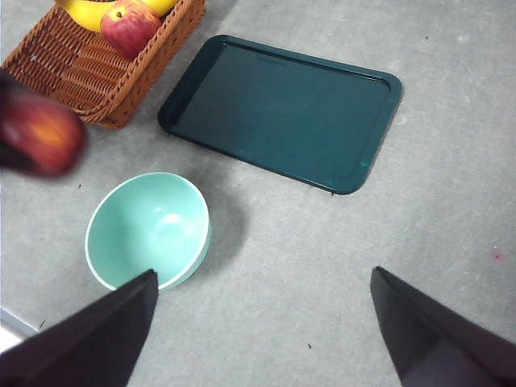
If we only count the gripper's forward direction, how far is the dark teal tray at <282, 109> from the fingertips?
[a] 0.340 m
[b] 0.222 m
[a] 0.340 m
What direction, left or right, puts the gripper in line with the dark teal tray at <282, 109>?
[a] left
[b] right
[b] right
